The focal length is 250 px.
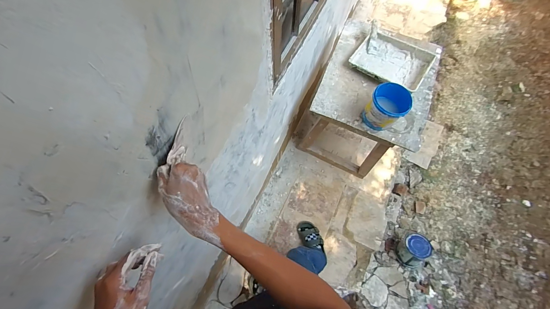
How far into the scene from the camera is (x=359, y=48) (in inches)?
52.01

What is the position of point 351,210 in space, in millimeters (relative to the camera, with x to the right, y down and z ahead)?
(482, 354, 1550)

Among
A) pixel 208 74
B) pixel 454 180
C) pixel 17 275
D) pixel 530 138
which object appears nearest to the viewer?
pixel 17 275

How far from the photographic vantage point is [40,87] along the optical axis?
0.729 ft

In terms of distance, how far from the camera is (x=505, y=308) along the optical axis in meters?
1.52

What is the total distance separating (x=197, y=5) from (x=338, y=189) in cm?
139.3

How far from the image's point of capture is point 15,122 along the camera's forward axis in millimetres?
215

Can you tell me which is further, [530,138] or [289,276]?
[530,138]

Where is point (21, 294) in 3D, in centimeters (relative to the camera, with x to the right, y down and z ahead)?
(-29.6, 16.4, 28.9)

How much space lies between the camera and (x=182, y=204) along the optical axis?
0.38 metres

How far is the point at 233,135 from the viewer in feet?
2.36

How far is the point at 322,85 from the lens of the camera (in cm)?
125.4

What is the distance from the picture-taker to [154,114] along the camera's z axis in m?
0.37

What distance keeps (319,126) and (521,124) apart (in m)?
1.88

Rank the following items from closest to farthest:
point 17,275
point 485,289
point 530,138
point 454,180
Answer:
point 17,275
point 485,289
point 454,180
point 530,138

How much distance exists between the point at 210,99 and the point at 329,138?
1310 mm

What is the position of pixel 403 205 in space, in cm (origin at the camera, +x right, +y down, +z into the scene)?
(89.0, 35.4, 171.3)

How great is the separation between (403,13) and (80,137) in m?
2.71

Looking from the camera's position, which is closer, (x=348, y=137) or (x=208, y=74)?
(x=208, y=74)

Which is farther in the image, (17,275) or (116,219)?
(116,219)

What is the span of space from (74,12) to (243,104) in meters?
0.48

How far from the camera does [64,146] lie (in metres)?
0.26

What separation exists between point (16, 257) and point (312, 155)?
1.47 meters
